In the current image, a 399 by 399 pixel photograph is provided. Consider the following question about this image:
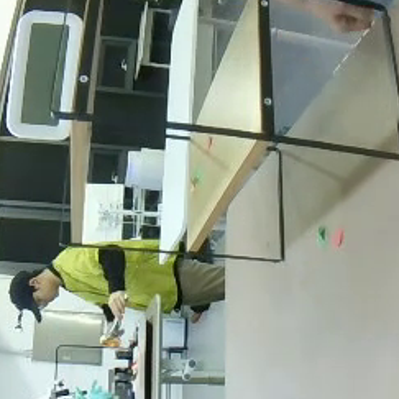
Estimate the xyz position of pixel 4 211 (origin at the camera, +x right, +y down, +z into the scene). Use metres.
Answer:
(-1.857, 0.076, 5.407)

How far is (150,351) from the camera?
2452mm

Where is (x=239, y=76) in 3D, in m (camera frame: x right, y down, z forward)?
(0.044, -0.142, 0.668)

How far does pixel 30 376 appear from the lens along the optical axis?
5031mm

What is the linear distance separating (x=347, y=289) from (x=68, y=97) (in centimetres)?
40.1

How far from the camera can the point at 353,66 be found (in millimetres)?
744

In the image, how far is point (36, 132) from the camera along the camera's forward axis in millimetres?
621

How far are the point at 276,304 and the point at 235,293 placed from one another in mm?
270

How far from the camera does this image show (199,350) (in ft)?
16.203

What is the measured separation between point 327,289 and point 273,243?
0.258m

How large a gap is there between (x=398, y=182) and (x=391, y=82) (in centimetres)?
12.0

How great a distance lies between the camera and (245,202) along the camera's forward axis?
121.9cm

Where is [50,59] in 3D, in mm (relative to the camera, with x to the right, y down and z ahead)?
(-163, -154, 619)

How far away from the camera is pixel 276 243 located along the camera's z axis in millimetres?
1003

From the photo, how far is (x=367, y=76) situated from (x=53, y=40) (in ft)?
1.233

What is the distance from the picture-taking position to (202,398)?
145.07 inches

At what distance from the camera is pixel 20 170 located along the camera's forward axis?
17.910ft

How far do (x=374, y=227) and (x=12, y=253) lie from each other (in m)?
5.151
